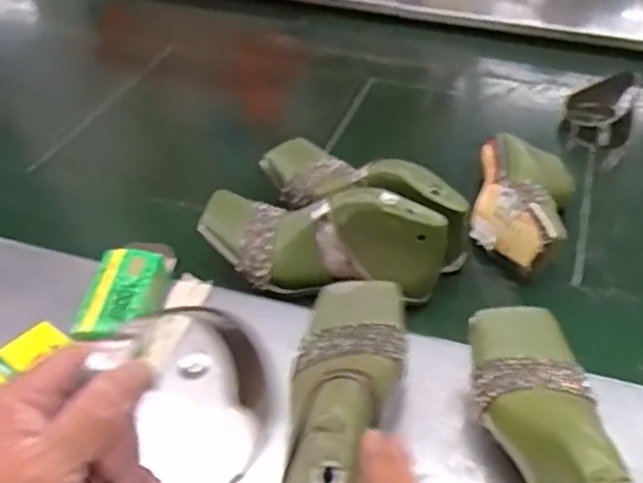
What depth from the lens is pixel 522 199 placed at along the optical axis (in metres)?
0.72

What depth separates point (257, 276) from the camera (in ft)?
2.31

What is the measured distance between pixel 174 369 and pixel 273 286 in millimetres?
142

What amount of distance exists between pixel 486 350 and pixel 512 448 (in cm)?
7.5

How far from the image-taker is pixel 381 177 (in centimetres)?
70.7

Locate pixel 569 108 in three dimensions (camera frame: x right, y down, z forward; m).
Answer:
(0.328, -0.172, 0.988)

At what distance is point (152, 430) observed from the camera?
1.823ft

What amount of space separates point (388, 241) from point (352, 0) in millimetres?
673

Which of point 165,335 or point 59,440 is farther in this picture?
point 165,335

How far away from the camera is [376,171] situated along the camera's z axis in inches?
28.04

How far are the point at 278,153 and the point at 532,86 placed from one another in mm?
425

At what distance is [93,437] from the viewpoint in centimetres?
32.0

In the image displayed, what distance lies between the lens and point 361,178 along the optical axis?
0.72 meters

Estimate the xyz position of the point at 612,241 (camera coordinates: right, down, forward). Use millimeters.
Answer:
(308, 1, 779)

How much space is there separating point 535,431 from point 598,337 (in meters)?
0.23

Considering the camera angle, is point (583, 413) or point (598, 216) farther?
point (598, 216)

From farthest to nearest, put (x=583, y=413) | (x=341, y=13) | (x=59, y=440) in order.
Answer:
(x=341, y=13), (x=583, y=413), (x=59, y=440)

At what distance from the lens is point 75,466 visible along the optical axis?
0.32 m

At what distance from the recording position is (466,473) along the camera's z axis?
0.52 m

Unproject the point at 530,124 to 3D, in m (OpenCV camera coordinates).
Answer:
(0.284, -0.156, 1.017)

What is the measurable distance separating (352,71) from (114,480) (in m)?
0.96

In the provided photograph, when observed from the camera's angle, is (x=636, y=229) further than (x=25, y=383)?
Yes

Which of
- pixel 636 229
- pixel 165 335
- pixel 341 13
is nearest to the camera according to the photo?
pixel 165 335
